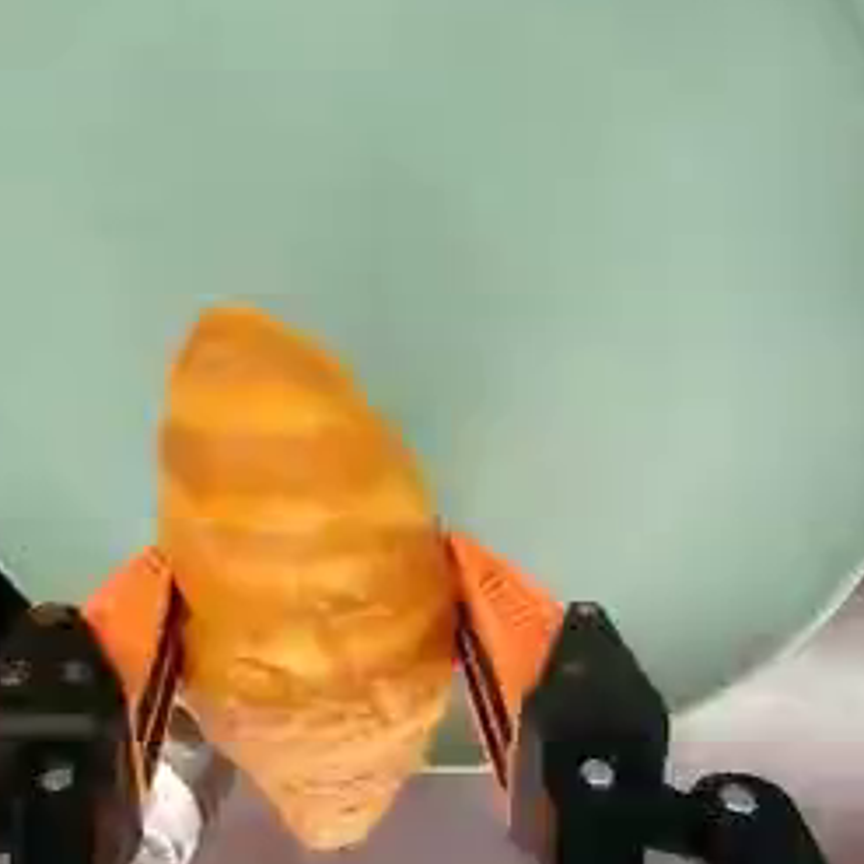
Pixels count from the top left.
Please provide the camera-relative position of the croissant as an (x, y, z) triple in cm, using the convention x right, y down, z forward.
[-0.2, 2.1, 15.9]
